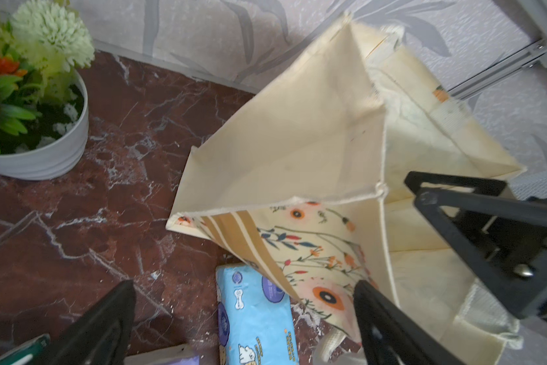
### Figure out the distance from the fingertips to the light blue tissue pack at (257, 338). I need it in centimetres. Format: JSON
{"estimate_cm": 25.5}

